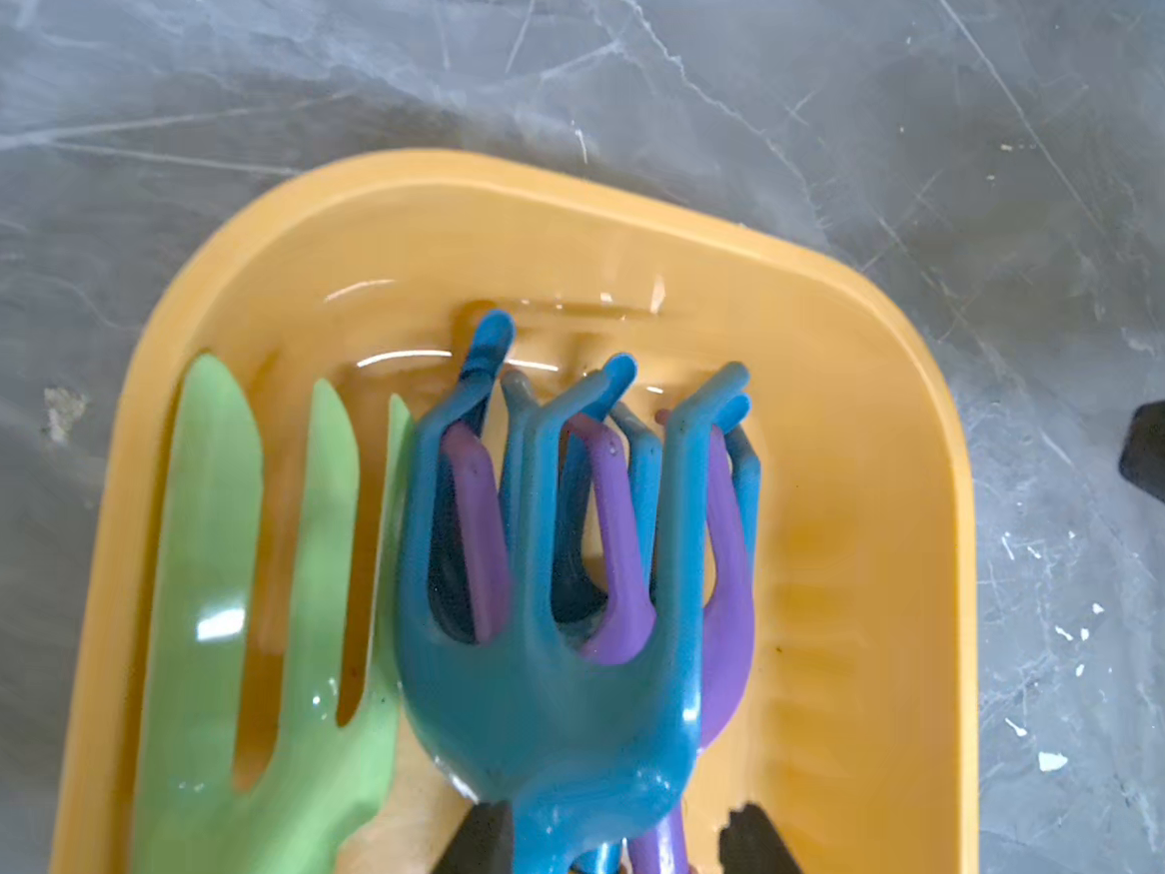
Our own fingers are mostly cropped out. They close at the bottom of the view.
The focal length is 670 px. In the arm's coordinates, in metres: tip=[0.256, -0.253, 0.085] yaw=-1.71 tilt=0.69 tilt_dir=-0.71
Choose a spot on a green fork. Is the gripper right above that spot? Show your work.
Green fork: pixel (222, 671)
Going straight down, the gripper lands at: (554, 787)
Error right in the image: about -0.052 m
Error up in the image: about 0.022 m
Image right, in the arm's axes = (cos(yaw), sin(yaw)) = (cos(-1.71), sin(-1.71)) = (-0.139, -0.990)
Image up, in the arm's axes = (-sin(yaw), cos(yaw)) = (0.990, -0.139)
Move = error right * image right + error up * image up = -0.052 * (-0.139, -0.990) + 0.022 * (0.990, -0.139) = (0.029, 0.048) m
New position = tip + move = (0.256, -0.253) + (0.029, 0.048) = (0.285, -0.205) m
Distance to move = sqrt(0.029^2 + 0.048^2) = 0.056 m
Lined up (within 0.02 m)? 0.056 >= 0.02, so no
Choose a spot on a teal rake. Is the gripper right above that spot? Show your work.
Teal rake: pixel (554, 701)
Going straight down, the gripper lands at: (554, 787)
Error right in the image: about 0.001 m
Error up in the image: about 0.012 m
Image right, in the arm's axes = (cos(yaw), sin(yaw)) = (cos(-1.71), sin(-1.71)) = (-0.139, -0.990)
Image up, in the arm's axes = (-sin(yaw), cos(yaw)) = (0.990, -0.139)
Move = error right * image right + error up * image up = 0.001 * (-0.139, -0.990) + 0.012 * (0.990, -0.139) = (0.012, -0.003) m
New position = tip + move = (0.256, -0.253) + (0.012, -0.003) = (0.268, -0.256) m
Distance to move = sqrt(0.012^2 + (-0.003)^2) = 0.012 m
Lined up (within 0.02 m)? 0.012 < 0.02, so yes
